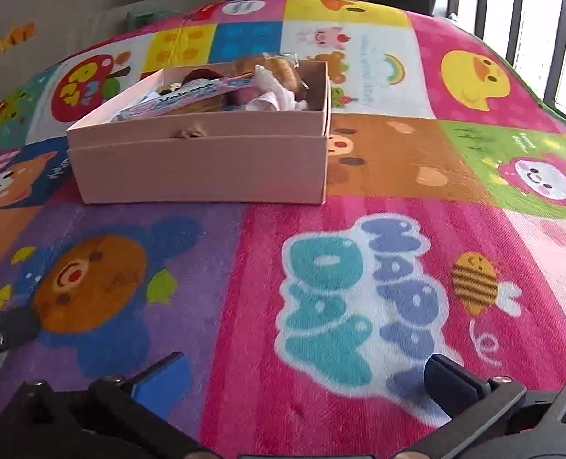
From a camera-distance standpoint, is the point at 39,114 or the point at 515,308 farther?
the point at 39,114

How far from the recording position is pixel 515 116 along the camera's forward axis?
40.7 centimetres

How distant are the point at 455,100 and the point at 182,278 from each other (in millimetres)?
423

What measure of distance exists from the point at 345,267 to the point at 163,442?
15.6 cm

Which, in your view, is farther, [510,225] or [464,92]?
[464,92]

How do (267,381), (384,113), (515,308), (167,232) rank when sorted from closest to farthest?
(267,381) < (515,308) < (167,232) < (384,113)

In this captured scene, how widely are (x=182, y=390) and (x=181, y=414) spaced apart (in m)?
0.023

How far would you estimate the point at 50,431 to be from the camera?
0.054 m

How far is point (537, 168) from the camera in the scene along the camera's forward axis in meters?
0.316

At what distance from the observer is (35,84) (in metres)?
0.492

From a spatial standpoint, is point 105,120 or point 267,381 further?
point 105,120

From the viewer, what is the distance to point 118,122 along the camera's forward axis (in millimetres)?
228

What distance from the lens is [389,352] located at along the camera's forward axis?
15.4 centimetres

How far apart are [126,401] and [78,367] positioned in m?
0.102

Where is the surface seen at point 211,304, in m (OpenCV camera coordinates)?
(-0.037, 0.038, 0.182)

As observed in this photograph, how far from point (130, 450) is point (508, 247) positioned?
247mm

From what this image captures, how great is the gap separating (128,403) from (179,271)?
133 millimetres

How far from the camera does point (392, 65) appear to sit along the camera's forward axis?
444mm

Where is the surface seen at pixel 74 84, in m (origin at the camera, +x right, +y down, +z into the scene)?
(-0.330, -0.238, 0.468)

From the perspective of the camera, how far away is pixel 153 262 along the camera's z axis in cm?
21.0

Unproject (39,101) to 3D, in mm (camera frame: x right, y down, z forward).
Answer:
(-402, -224, 468)

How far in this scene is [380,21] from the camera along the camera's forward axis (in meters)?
0.477

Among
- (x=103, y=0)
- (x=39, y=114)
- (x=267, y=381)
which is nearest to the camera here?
(x=267, y=381)
